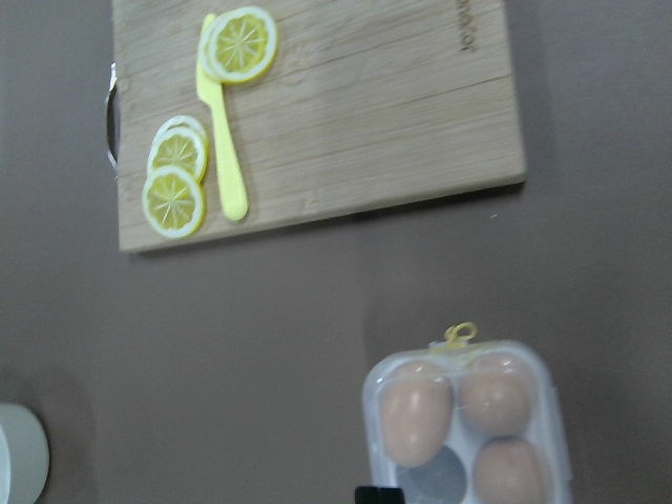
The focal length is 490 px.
Operator: What's the camera depth reading for point column 605, row 189?
Robot: Point column 605, row 189 sits about 0.289 meters away.
Operator: Which one is closer to the lens, point column 33, row 375 or point column 627, row 483, in this image?
Robot: Point column 627, row 483, I think.
Operator: Order point column 492, row 286 and point column 27, row 223 by distance to the camera: which is closest?
Robot: Point column 492, row 286 is the nearer one.
Operator: Which is at a greater distance from the camera, point column 536, row 411 or point column 404, row 182?
Robot: point column 404, row 182
